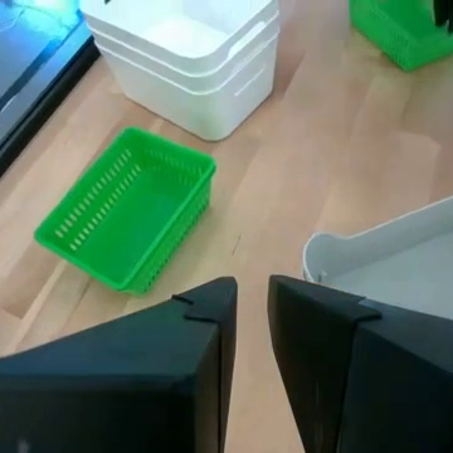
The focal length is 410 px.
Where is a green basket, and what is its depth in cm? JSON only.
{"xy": [116, 227], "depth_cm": 44.0}
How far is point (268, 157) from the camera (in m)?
0.462
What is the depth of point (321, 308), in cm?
7.2
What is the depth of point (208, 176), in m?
0.387
